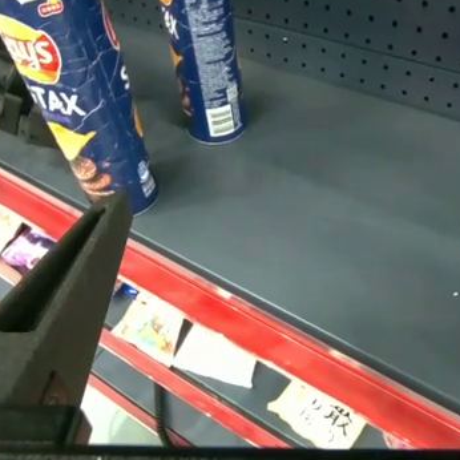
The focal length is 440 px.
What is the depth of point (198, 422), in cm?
102.9
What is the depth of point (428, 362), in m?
0.295
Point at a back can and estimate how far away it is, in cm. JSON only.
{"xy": [198, 39], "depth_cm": 35.3}
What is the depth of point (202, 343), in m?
0.719
